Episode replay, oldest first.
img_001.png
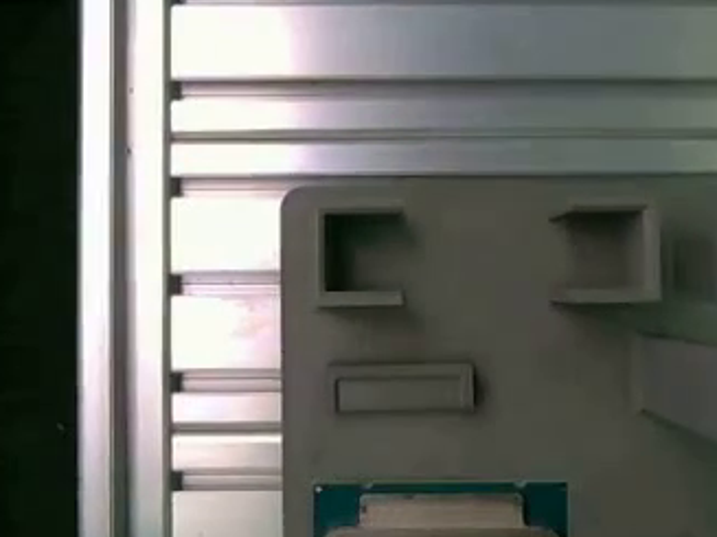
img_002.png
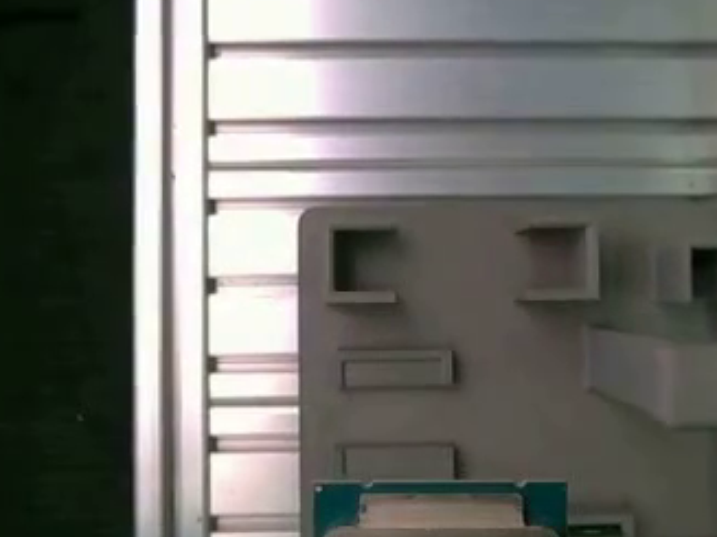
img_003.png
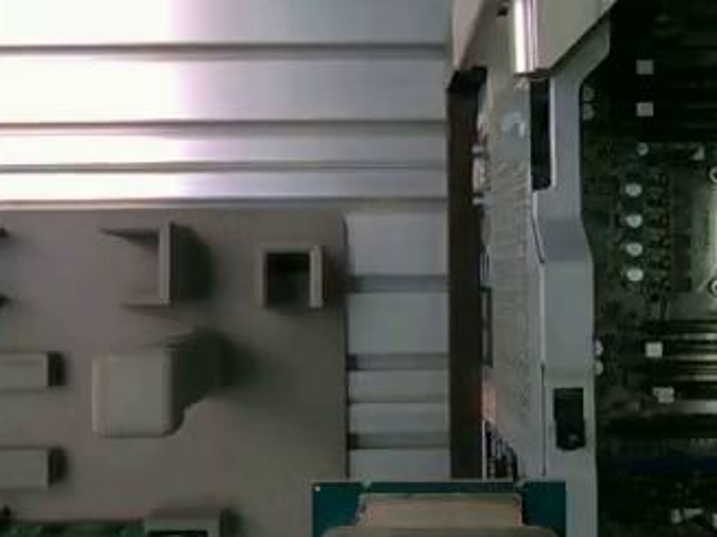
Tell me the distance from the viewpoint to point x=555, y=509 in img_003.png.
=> 15.9 centimeters
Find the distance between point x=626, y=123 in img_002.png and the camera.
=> 44.3 centimeters
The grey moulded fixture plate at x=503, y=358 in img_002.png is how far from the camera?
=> 43.4 centimeters
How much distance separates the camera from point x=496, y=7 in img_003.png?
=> 30.0 centimeters
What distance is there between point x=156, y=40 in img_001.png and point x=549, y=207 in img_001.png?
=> 17.5 centimeters
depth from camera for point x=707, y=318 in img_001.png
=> 35.0 centimeters
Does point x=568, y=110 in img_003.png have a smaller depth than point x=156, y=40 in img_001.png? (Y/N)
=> Y
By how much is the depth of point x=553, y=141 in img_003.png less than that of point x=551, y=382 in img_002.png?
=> 14.4 centimeters
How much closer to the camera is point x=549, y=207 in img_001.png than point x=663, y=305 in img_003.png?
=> 7.1 centimeters
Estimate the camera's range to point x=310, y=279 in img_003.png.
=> 42.7 centimeters
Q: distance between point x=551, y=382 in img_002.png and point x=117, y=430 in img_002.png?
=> 96.2 centimeters
